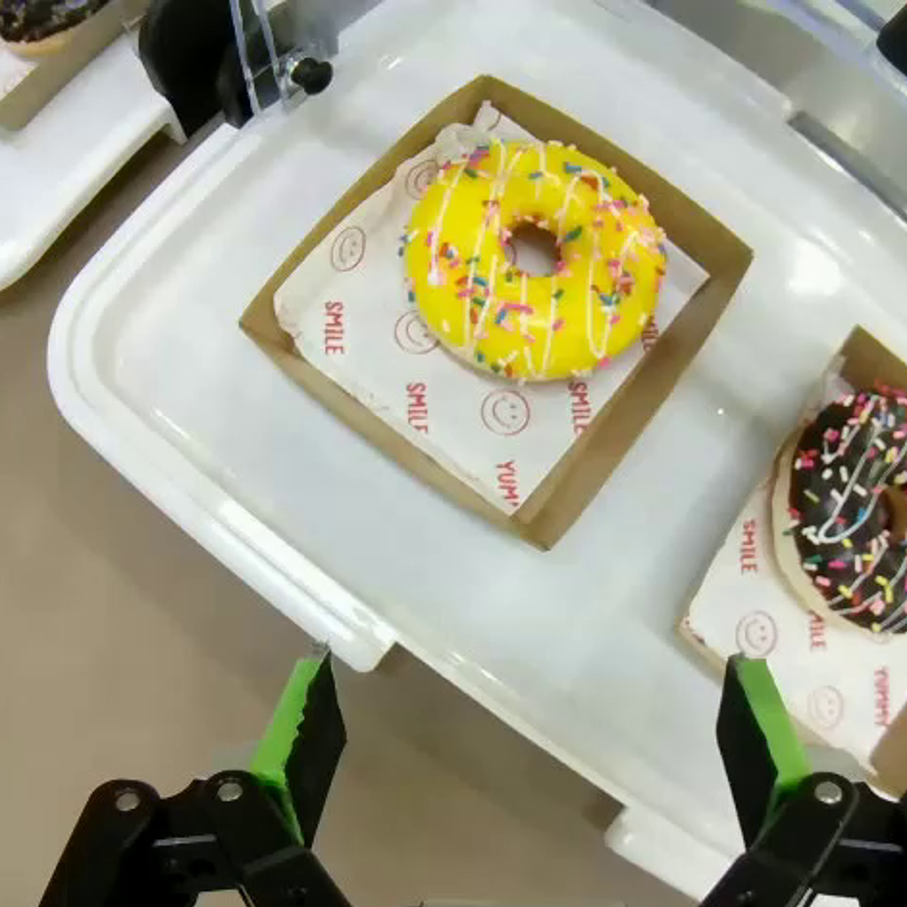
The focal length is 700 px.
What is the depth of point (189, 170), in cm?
23.5
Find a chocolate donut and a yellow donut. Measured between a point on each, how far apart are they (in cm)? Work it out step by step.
Chocolate donut: at (871, 501), depth ≈ 22.1 cm
Yellow donut: at (520, 326), depth ≈ 22.6 cm
Gap in the image plane ≈ 13.7 cm
Depth gap = 22.6 - 22.1 = 0.5 cm
Distance = √(gap in the image plane² + depth gap²) = √(13.7² + 0.5²) = 13.7 cm
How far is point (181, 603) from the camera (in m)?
0.237
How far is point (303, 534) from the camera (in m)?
0.237
